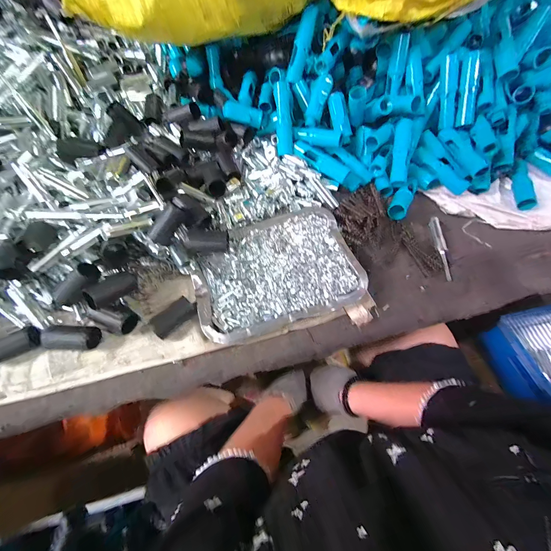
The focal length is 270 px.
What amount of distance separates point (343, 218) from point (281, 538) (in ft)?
1.360

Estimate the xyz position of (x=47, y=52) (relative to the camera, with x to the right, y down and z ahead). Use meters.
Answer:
(-0.468, -0.458, 0.546)

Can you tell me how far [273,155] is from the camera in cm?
53.5

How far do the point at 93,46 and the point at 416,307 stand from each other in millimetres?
872

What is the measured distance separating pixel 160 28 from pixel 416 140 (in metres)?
0.515

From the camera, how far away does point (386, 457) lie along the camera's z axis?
0.256 metres

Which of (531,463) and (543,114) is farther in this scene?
(543,114)

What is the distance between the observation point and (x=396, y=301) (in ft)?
1.390

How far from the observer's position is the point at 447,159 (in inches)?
20.75

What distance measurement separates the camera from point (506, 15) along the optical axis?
0.523m

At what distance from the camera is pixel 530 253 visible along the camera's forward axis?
0.431 m

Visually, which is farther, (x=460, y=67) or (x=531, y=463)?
(x=460, y=67)

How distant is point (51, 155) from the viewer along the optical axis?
0.496m

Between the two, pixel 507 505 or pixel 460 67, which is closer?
pixel 507 505

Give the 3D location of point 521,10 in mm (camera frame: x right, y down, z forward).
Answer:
(480, -516, 518)

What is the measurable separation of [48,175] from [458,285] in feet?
2.184

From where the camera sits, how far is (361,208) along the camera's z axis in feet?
1.537

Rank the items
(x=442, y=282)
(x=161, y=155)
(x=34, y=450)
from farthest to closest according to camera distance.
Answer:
(x=34, y=450), (x=161, y=155), (x=442, y=282)

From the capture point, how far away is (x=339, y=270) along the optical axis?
41.4cm

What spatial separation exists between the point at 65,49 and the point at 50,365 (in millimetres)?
641

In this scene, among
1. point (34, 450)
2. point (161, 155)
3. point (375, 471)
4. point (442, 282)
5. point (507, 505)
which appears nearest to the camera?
point (507, 505)

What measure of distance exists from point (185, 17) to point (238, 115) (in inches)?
6.80

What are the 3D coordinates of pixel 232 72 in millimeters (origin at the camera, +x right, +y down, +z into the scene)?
(-96, -458, 599)
